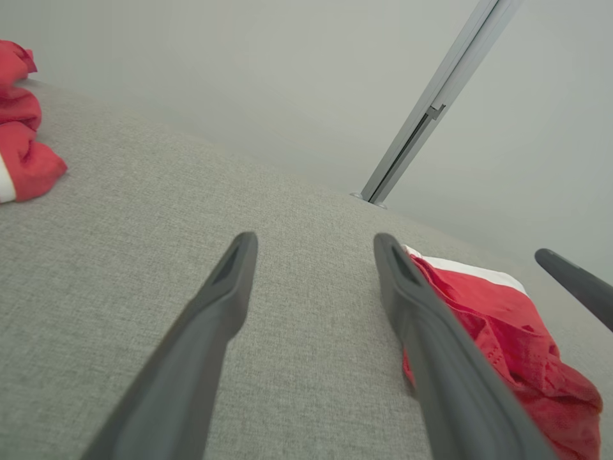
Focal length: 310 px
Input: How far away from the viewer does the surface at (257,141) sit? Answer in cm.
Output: The depth is 69.2 centimetres.
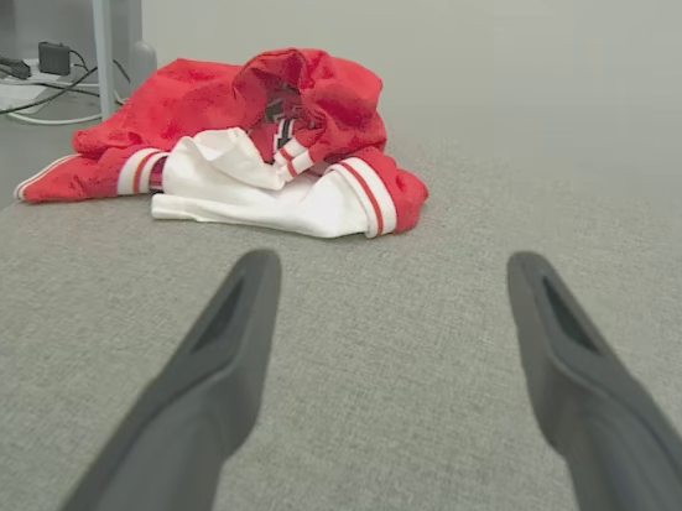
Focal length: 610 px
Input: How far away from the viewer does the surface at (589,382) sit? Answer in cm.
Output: The depth is 7.3 centimetres.
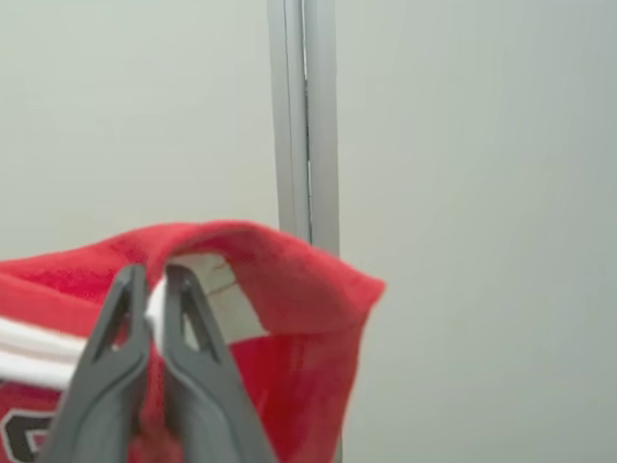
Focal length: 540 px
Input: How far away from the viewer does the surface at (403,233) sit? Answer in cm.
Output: The depth is 64.8 centimetres.
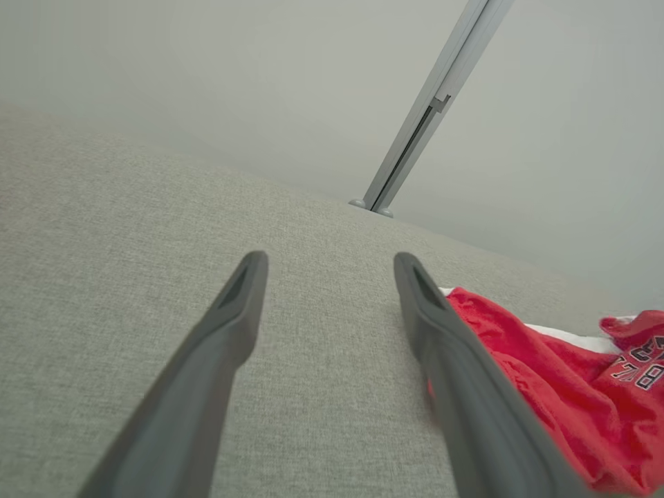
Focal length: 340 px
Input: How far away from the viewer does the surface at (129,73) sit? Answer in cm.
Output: The depth is 56.7 centimetres.
